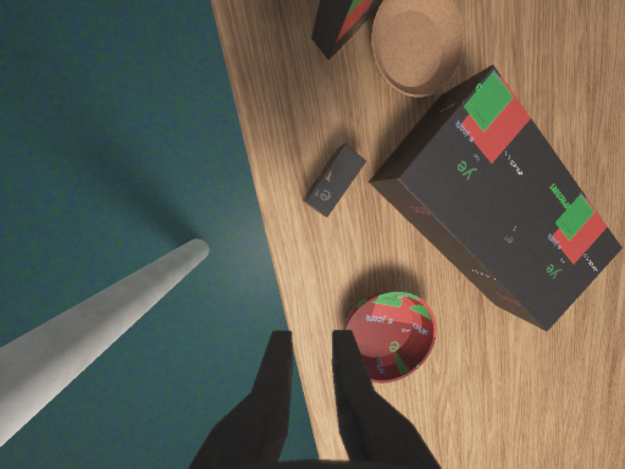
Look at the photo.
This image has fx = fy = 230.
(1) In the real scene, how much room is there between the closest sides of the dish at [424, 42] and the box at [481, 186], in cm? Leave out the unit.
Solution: 0.5
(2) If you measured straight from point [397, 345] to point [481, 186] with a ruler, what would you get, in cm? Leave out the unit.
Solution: 15.7
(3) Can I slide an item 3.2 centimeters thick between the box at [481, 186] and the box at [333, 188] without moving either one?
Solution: No.
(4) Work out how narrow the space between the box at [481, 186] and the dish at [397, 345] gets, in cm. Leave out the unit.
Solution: 4.6
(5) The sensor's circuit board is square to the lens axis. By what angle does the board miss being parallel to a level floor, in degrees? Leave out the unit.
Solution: 14
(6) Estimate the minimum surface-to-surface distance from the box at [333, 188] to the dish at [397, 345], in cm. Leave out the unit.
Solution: 7.6
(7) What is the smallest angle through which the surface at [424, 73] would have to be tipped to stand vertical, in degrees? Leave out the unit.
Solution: 89
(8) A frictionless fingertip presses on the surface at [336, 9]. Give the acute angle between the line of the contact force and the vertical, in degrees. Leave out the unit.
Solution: 90
